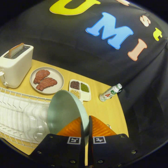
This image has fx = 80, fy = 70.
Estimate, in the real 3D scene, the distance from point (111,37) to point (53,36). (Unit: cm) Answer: 43.1
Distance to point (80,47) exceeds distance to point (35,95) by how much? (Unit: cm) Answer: 19.9
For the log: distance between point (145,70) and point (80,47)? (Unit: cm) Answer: 79.5
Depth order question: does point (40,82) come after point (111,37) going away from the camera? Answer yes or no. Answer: no
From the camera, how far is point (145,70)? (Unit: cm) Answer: 68.1
